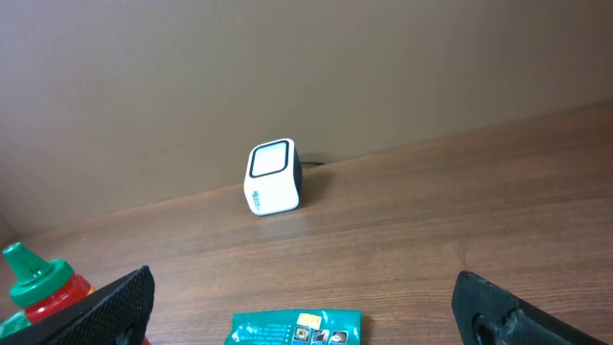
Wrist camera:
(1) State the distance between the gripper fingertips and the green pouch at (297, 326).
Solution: 0.215 meters.
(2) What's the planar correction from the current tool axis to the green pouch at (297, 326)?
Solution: 0.006 meters to the left; 0.174 meters down.
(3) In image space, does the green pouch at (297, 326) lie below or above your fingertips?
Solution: Below.
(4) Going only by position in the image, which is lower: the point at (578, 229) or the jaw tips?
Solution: The jaw tips.
